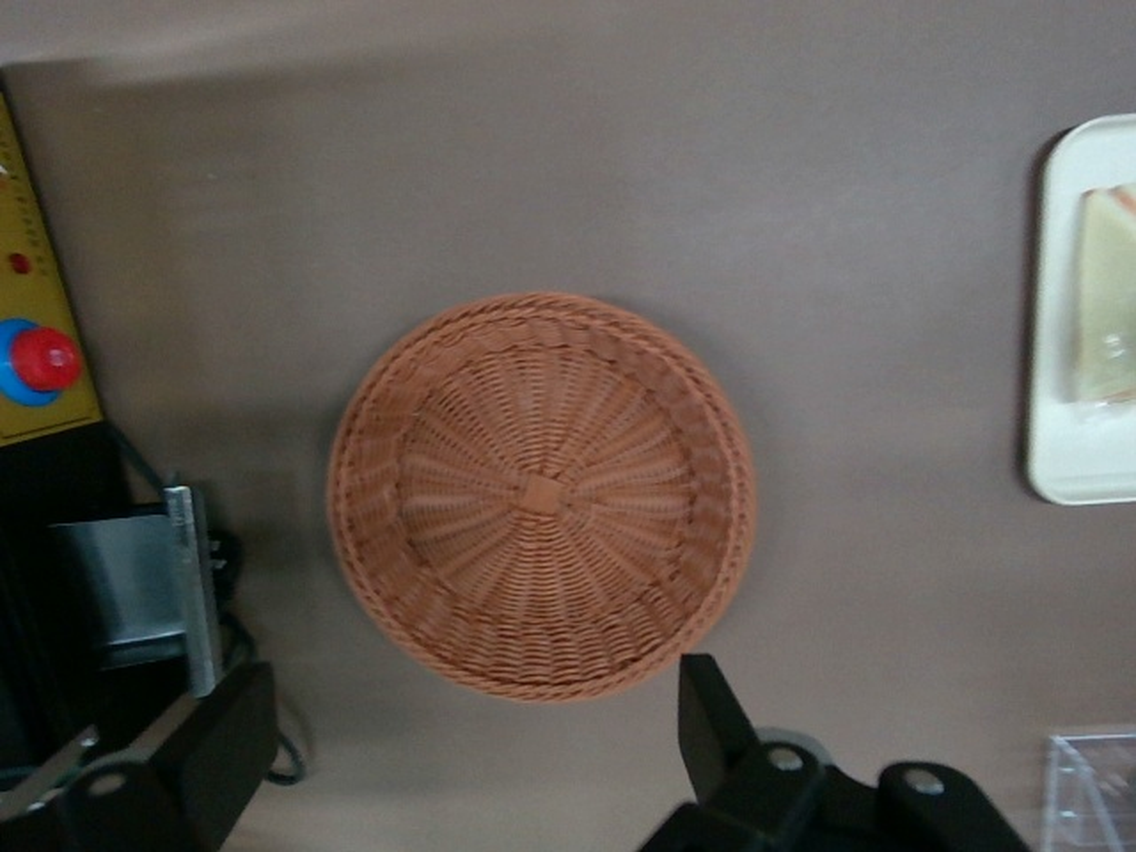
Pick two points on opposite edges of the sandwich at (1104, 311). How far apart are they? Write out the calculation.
Physical size ≈ 14.7 cm
Edges: (1104, 190), (1104, 403)
Size in the image = 403 − 190 = 213 px
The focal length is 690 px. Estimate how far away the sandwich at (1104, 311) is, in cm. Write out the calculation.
Distance = focal length × physical size ÷ size in the image = 690 × 14.7 ÷ 213 = 47.6 cm
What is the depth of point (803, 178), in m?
0.471
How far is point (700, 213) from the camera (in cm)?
48.0
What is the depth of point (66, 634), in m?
0.463
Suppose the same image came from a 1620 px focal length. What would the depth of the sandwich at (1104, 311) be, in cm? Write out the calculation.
Distance = focal length × physical size ÷ size in the image = 1620 × 14.7 ÷ 213 = 111.8 cm
